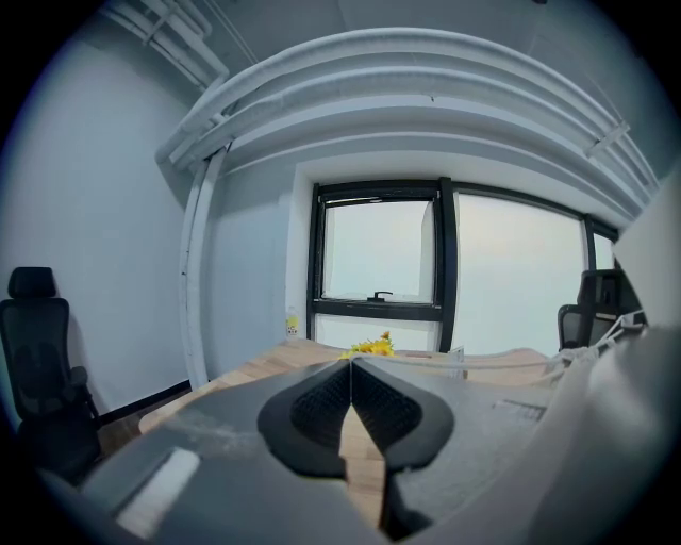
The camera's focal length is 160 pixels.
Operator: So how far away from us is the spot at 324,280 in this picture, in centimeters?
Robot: 116.4
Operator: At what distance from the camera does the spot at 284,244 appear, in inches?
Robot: 33.6
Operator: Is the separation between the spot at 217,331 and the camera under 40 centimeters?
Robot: Nope.
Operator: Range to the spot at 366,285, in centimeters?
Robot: 110.7
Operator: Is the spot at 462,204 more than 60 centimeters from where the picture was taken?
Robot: Yep.
